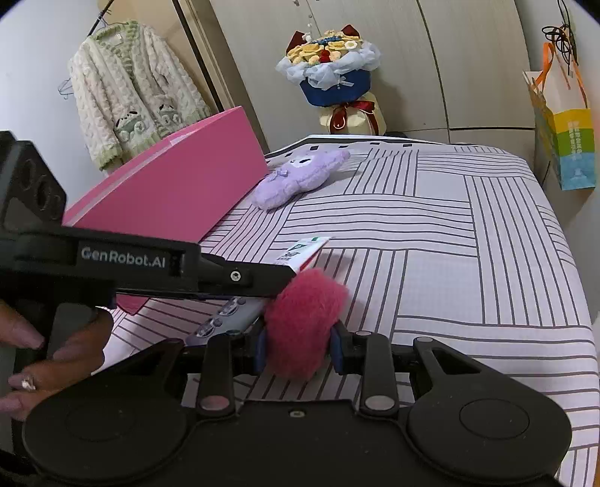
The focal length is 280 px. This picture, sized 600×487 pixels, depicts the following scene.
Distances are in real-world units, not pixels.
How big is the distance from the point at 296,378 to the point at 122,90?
120.1cm

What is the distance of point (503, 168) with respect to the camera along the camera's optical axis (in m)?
0.248

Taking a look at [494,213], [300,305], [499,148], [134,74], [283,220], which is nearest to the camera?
[300,305]

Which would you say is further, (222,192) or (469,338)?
(222,192)

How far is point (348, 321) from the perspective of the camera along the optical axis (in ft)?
0.554

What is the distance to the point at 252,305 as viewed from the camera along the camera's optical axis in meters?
0.141

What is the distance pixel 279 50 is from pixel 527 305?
103.4 cm

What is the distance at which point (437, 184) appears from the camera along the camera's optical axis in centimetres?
25.4

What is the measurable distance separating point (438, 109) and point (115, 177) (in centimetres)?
93.3

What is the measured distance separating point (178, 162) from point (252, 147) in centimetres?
12.9

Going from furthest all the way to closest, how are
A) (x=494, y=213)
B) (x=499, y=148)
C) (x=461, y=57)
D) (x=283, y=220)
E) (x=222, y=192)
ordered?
(x=499, y=148), (x=461, y=57), (x=222, y=192), (x=283, y=220), (x=494, y=213)

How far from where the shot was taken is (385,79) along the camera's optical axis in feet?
2.458

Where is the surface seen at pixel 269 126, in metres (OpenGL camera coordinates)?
(-0.108, 0.527, -1.017)

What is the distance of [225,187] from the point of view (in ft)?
1.105

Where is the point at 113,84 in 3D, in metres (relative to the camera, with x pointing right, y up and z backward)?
(-0.721, 0.692, -0.760)

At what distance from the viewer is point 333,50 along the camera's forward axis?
554mm

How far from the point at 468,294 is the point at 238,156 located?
31.4 cm

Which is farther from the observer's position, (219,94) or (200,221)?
(219,94)

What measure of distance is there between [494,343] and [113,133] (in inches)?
46.76

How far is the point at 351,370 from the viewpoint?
96mm

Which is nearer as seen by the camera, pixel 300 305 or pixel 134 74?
pixel 300 305

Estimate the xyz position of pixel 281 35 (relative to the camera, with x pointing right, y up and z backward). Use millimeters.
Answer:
(-52, 784, -744)

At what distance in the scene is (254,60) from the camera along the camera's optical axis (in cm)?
83.6
